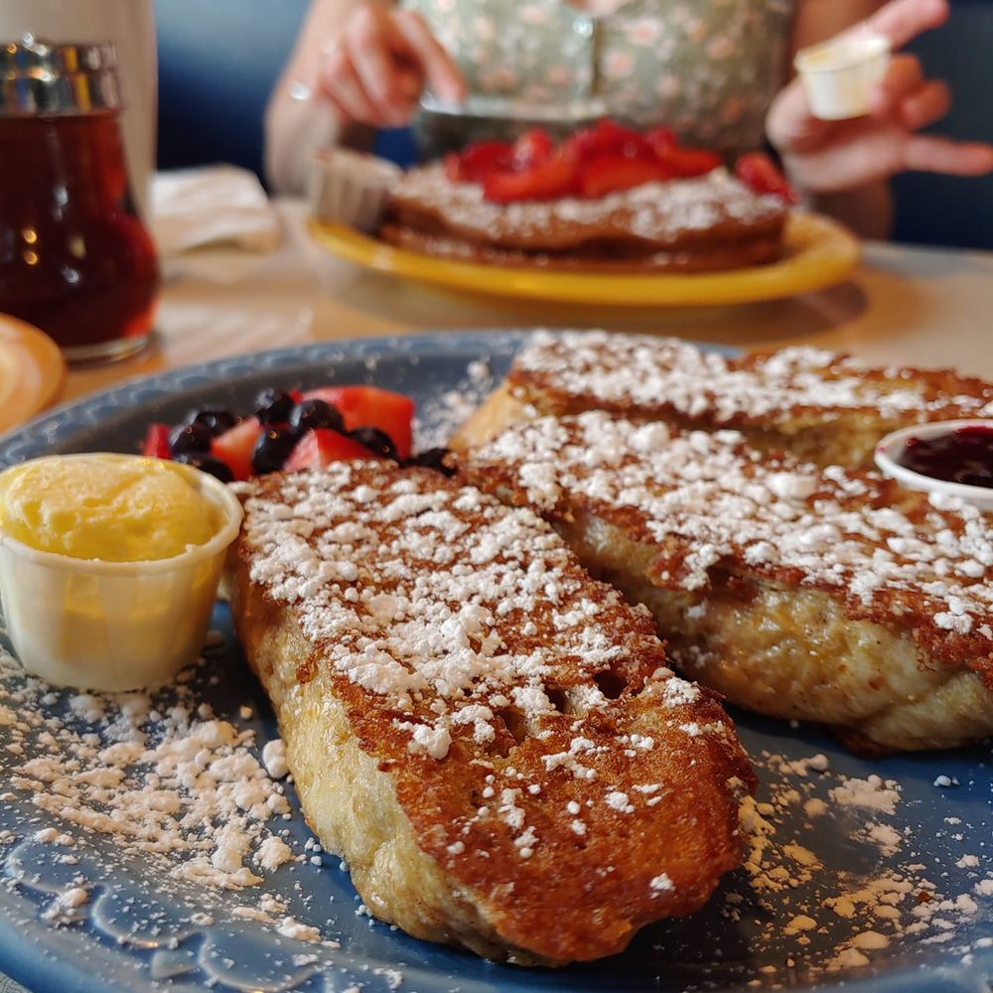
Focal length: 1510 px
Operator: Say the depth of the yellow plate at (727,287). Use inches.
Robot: Approx. 26.8 in
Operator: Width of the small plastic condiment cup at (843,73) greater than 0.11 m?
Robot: No
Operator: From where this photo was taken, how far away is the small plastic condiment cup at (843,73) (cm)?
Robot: Approx. 77.3 cm
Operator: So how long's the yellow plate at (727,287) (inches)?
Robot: Approx. 9.7 in
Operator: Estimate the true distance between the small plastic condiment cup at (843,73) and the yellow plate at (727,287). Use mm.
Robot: Approx. 170 mm
